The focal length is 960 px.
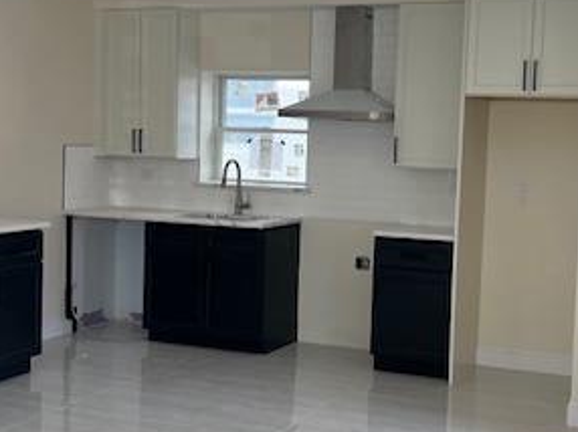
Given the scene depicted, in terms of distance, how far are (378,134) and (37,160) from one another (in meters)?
2.32

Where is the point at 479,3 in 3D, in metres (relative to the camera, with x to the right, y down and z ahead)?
(1.12, -1.26, 5.62)

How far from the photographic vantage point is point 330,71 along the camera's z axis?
6570 mm

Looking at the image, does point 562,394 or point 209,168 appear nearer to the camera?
point 562,394

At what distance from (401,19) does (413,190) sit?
1154 mm

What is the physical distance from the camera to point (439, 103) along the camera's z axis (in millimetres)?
6019

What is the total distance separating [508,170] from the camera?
6196 millimetres

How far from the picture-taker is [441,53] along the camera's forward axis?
19.8ft

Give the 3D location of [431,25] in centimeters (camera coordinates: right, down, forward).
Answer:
(90, -121, 604)

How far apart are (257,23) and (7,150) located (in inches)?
74.8

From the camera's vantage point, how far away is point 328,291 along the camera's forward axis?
22.0 feet

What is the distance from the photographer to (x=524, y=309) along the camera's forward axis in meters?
6.23

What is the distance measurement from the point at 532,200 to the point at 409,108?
39.2 inches

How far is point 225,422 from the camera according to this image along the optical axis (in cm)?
490

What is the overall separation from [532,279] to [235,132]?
240 cm

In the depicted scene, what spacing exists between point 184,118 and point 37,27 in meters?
1.18

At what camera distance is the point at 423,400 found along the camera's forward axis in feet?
17.9

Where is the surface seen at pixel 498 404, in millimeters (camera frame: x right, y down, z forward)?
(1177, 1062, 5408)

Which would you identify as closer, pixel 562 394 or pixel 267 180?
pixel 562 394

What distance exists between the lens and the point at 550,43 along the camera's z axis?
547cm
